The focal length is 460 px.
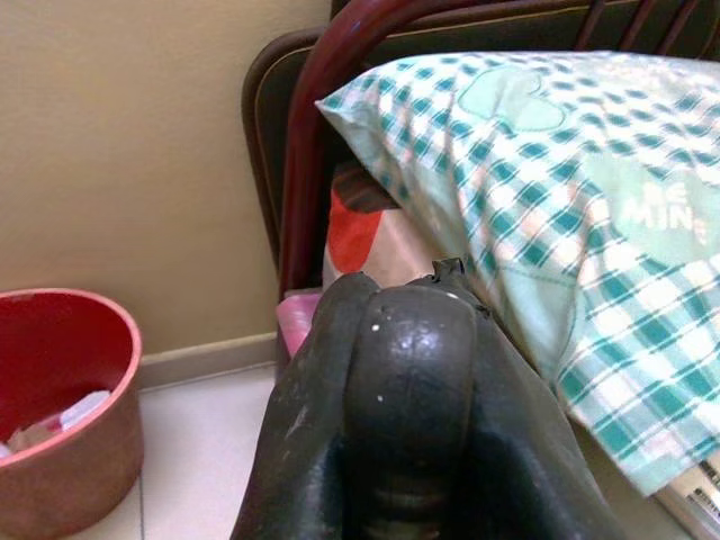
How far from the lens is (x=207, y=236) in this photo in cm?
69.6

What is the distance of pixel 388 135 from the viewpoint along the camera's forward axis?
39.8 cm

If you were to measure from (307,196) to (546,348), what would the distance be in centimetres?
36.6

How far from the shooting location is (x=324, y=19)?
1.785 feet

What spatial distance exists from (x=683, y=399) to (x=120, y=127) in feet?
1.99

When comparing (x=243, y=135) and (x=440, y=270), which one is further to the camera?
(x=243, y=135)

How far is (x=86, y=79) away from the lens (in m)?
0.51

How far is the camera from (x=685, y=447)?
0.21 m

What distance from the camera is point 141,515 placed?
0.71m

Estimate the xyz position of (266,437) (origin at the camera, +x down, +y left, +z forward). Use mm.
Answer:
(25, 14, 65)

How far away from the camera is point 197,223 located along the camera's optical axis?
0.68m

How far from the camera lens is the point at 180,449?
786 millimetres

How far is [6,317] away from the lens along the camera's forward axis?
0.64 meters

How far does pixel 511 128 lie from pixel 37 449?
1.953 feet

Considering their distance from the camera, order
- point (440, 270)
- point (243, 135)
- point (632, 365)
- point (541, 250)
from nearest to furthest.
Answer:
point (440, 270), point (632, 365), point (541, 250), point (243, 135)

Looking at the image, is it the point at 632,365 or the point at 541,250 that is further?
the point at 541,250

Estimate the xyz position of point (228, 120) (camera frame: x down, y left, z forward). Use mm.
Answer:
(-187, 173, 590)

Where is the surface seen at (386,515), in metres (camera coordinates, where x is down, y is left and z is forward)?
(0.034, -0.003, 0.061)

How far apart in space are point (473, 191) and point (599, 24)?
396 mm

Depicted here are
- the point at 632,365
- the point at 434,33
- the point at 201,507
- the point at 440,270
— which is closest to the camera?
the point at 440,270

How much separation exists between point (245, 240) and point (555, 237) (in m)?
0.54

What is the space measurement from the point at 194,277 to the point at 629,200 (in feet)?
2.09

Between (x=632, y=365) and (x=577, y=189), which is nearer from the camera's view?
(x=632, y=365)
